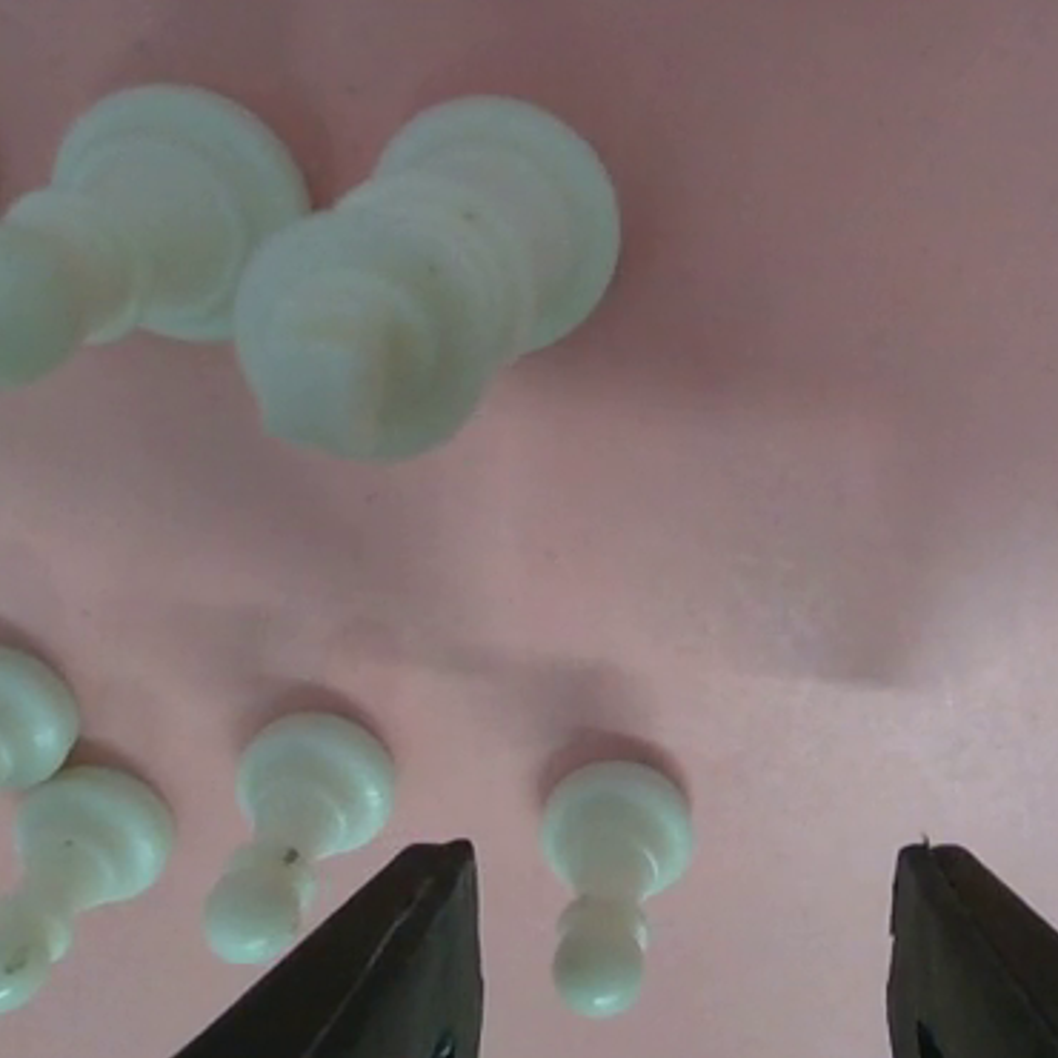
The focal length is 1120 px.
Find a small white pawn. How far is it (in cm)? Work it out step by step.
Position in the image: (619, 819)
Edge pixels: (619, 764), (619, 1013)
Apparent size = 1013 - 764 = 249 px
True size: about 2.4 cm
Depth = focal length * true size / apparent size = 1120 * 2.4 / 249 = 10.8 cm
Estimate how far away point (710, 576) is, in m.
0.10
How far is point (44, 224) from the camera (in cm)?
6.9
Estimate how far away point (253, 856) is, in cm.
10.3
